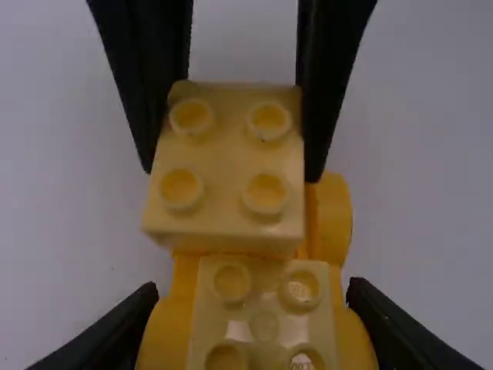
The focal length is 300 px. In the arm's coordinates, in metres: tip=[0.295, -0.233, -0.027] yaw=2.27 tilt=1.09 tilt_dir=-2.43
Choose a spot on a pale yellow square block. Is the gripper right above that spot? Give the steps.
Pale yellow square block: pixel (225, 206)
Where the gripper would land: (254, 297)
Gap right in the picture: about -0.005 m
Gap up in the picture: about 0.006 m
Picture right, in the arm's axes = (cos(yaw), sin(yaw)) = (cos(2.27), sin(2.27)) = (-0.644, 0.765)
Picture up, in the arm's axes = (-sin(yaw), cos(yaw)) = (-0.765, -0.644)
Move = gap right * picture right + gap up * picture up = -0.005 * (-0.644, 0.765) + 0.006 * (-0.765, -0.644) = (-0.001, -0.008) m
Goal = tip + move = (0.295, -0.233) + (-0.001, -0.008) = (0.294, -0.241) m
Distance to move = sqrt((-0.001)^2 + (-0.008)^2) = 0.008 m
Lined up (within 0.02 m)? 0.008 < 0.02, so yes
